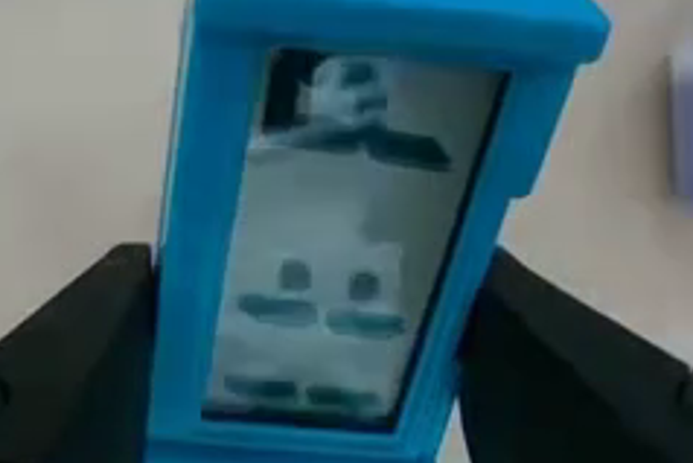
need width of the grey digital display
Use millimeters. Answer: 22
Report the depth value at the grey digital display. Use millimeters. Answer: 87
